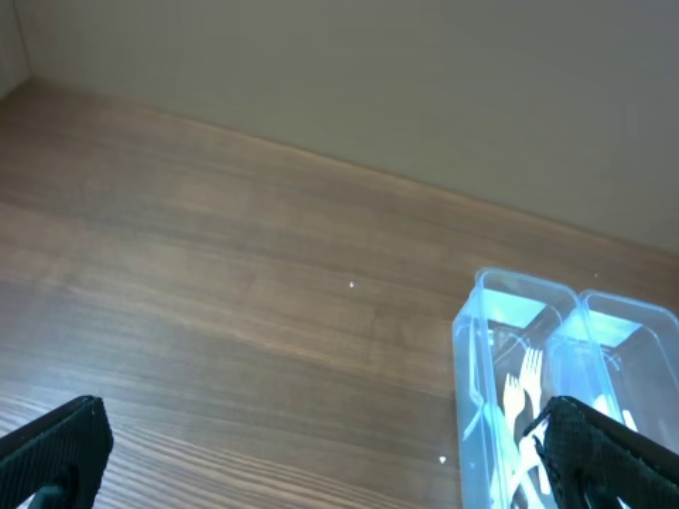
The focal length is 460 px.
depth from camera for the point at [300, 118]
73.8 centimeters.
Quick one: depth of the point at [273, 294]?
58.3 centimeters.
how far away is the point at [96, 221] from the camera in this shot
59.7 centimeters.
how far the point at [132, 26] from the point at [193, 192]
26.2 centimeters.
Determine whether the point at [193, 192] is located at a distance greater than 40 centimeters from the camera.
Yes.
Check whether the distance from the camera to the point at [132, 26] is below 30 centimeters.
No.
